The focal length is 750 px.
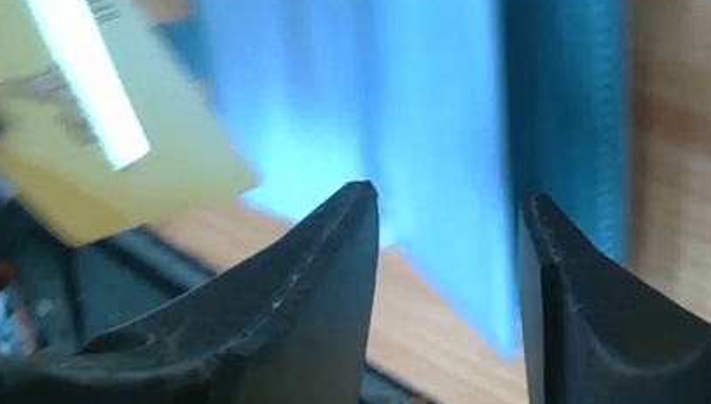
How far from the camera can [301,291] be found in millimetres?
97

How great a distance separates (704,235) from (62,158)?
147 millimetres

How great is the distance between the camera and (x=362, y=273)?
0.144 metres

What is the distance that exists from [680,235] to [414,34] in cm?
7.7

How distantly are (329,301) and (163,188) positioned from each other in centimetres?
9.0

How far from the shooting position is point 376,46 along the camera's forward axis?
18.9 cm

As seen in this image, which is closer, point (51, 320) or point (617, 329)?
point (617, 329)

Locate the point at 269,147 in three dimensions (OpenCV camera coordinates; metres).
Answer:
(-0.025, -0.017, 0.238)

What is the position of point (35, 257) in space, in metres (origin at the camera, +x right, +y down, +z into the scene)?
(-0.169, 0.028, 0.441)

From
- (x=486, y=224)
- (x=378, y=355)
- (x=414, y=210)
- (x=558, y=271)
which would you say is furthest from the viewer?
(x=378, y=355)

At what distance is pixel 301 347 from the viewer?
3.87 inches

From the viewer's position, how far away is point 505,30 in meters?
0.155

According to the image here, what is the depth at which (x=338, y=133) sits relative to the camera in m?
0.214

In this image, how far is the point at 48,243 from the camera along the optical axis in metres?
0.424

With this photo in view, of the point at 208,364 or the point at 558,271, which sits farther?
the point at 558,271

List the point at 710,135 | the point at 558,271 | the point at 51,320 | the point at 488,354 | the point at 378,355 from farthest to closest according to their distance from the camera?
the point at 51,320 → the point at 378,355 → the point at 488,354 → the point at 710,135 → the point at 558,271

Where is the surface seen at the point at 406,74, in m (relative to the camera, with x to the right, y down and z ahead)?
(0.013, -0.031, 0.180)

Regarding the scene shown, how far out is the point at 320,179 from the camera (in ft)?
0.746

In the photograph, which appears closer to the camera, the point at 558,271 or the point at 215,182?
the point at 558,271

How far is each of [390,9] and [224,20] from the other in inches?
2.75

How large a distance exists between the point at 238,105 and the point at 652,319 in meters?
0.180

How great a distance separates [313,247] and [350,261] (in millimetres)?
18

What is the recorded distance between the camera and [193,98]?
17.3cm
